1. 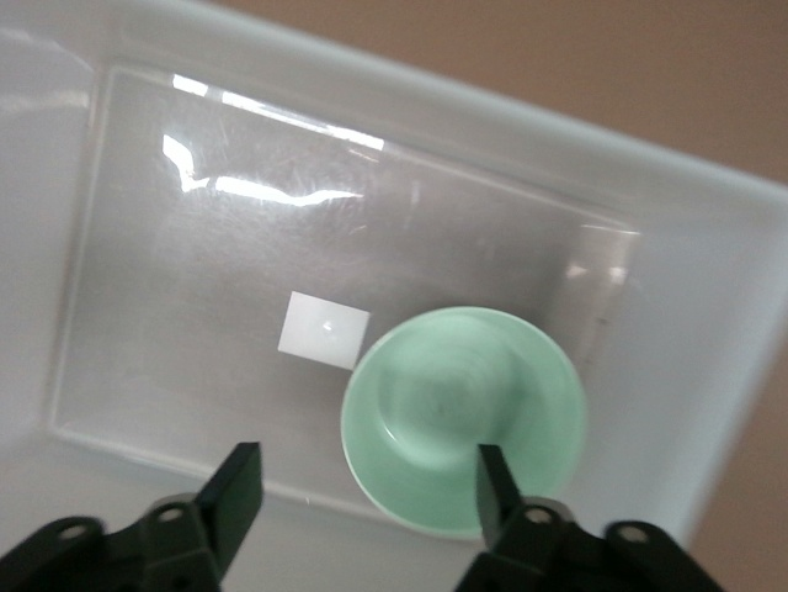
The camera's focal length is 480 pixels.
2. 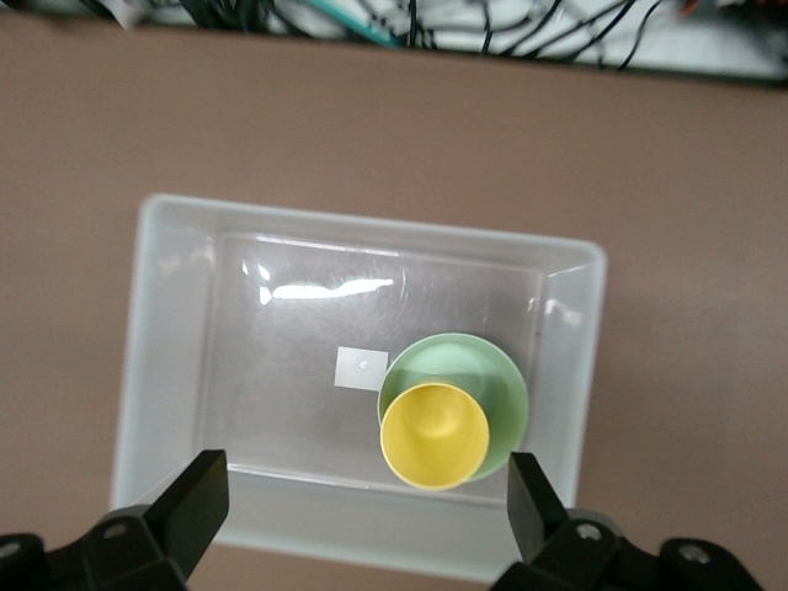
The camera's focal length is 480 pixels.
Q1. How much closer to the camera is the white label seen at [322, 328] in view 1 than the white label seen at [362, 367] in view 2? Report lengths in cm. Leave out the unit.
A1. 15.7

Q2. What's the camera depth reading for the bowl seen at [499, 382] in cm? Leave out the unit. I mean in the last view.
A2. 40.5

